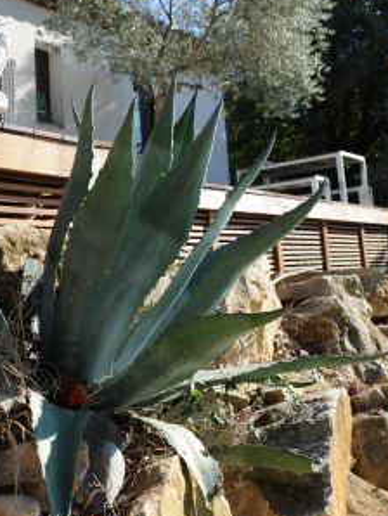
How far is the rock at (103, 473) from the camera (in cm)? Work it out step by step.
Opposite edges: (111, 442), (95, 514)
True size: about 17.3 cm
Size in pixels = sqrt((111 - 95)^2 + (514 - 442)^2) = 74 px
Focal length: about 720 px
Depth = focal length * true size / size in pixels = 720 * 17.3 / 74 = 168.3 cm
